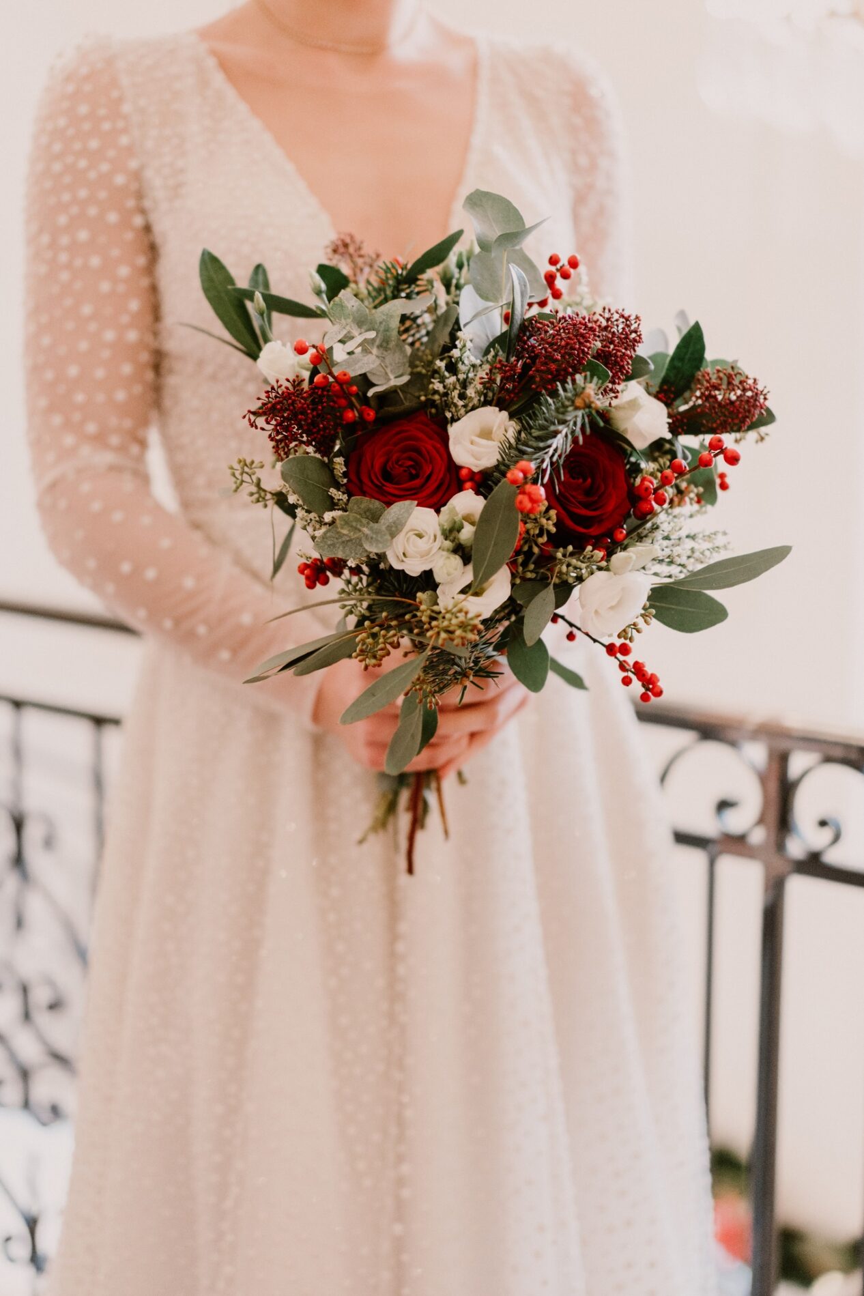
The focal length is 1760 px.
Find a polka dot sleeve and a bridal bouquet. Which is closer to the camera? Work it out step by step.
Polka dot sleeve: at (119, 398), depth ≈ 124.4 cm
Bridal bouquet: at (486, 465), depth ≈ 99.6 cm
Depths: 99.6 < 124.4
Closer to the camera: bridal bouquet
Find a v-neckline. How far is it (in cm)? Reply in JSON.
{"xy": [297, 173], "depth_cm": 125.4}
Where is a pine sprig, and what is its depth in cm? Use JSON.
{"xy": [546, 430], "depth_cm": 99.6}
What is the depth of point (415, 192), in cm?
127.5
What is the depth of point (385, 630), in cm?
102.5
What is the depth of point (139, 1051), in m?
1.30
